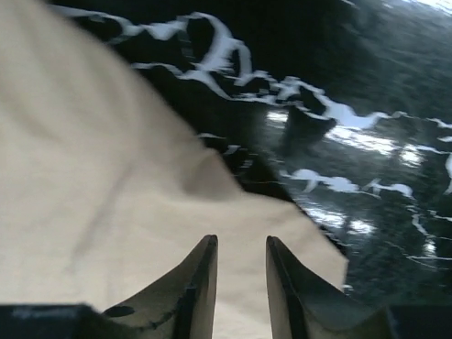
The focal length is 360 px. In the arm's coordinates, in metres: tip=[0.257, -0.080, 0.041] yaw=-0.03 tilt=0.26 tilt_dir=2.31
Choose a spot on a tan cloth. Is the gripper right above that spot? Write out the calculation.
Tan cloth: at (82, 190)
Spot straight below the gripper: (253, 198)
Offset right in the picture ≈ -0.090 m
Offset up in the picture ≈ -0.006 m (as if seen from straight overhead; perspective puts the point's pixel above the landing spot)
Picture right, in the arm's axes = (cos(yaw), sin(yaw)) = (cos(-0.03), sin(-0.03)) = (1.000, -0.030)
Picture up, in the arm's axes = (-sin(yaw), cos(yaw)) = (0.030, 1.000)
Move = offset right × picture right + offset up × picture up = -0.090 × (1.000, -0.030) + (-0.006) × (0.030, 1.000) = (-0.090, -0.003) m
Goal = tip + move = (0.257, -0.080) + (-0.090, -0.003) = (0.167, -0.083) m
Distance to move = √((-0.090)² + (-0.003)²) = 0.090 m
Lined up (within 0.02 m)? 0.090 ≥ 0.02, so no
